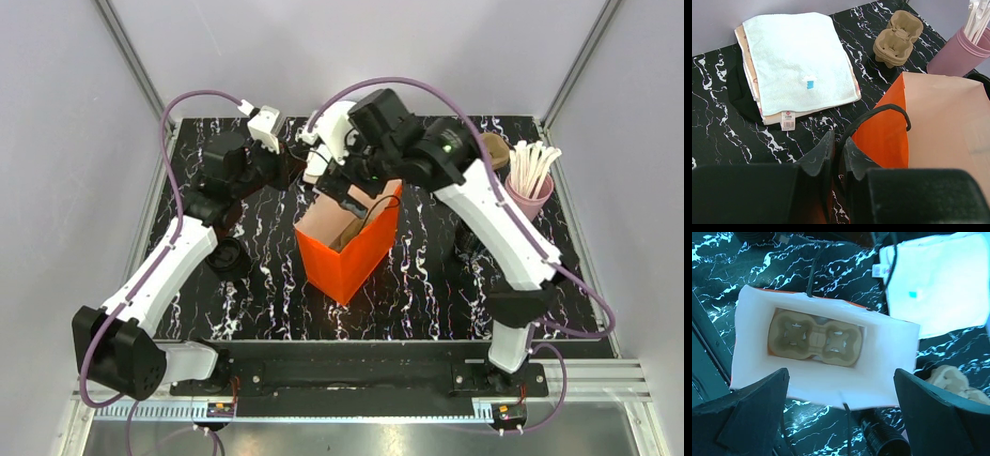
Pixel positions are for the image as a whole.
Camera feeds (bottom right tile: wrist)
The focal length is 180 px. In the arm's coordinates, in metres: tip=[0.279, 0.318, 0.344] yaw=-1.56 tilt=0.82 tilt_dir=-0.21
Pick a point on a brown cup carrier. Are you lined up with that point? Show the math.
Brown cup carrier: pixel (814, 337)
Where the gripper would land if lowered vertically: (813, 345)
Offset right in the image ~ 0.002 m
Offset up in the image ~ 0.018 m
Image right, in the arm's axes = (cos(yaw), sin(yaw)) = (cos(-1.56), sin(-1.56)) = (0.011, -1.000)
Image up, in the arm's axes = (-sin(yaw), cos(yaw)) = (1.000, 0.011)
Move = offset right * image right + offset up * image up = 0.002 * (0.011, -1.000) + 0.018 * (1.000, 0.011) = (0.018, -0.002) m
Goal = tip + move = (0.279, 0.318) + (0.018, -0.002) = (0.297, 0.316) m
Length of the move = sqrt(0.018**2 + (-0.002)**2) = 0.018 m
Lined up (within 0.02 m)? 0.018 < 0.02, so yes
